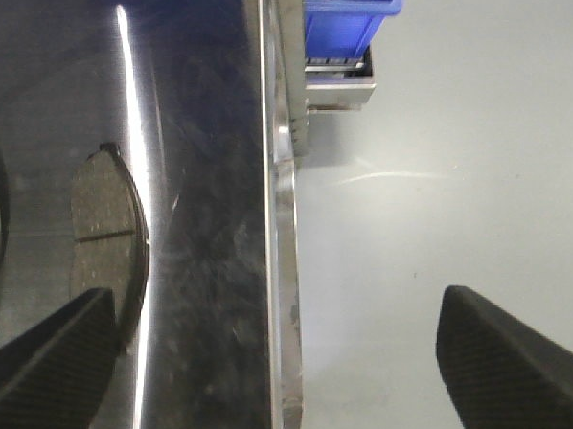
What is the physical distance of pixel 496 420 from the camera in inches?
3.76

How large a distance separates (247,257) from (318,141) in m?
0.88

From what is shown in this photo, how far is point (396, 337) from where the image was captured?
3.325 feet

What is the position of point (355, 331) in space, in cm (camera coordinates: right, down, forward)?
(14.4, 24.8, 102.1)

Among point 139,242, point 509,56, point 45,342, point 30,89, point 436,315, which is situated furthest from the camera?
point 509,56

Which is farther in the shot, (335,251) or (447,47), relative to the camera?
(447,47)

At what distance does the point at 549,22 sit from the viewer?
1227 mm

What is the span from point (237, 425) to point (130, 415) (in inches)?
2.14

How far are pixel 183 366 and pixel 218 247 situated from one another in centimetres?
6.4

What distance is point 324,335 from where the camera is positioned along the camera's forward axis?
1.02 meters

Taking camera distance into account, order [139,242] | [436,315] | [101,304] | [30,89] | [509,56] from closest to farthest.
[101,304]
[139,242]
[30,89]
[436,315]
[509,56]

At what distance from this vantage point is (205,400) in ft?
0.81

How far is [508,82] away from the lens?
3.868 ft

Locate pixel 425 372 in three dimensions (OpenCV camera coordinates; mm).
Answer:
(284, 323, 994)

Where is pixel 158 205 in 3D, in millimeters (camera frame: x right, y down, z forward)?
(-72, -5, 270)

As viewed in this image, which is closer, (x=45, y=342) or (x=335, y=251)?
(x=45, y=342)

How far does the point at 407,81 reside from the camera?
3.833 ft

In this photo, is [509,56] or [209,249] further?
[509,56]

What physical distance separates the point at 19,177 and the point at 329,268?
2.696 ft

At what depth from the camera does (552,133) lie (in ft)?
3.75

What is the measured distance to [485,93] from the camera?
1.17 metres

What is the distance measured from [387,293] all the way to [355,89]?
1.447 ft

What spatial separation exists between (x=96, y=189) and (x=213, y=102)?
85mm
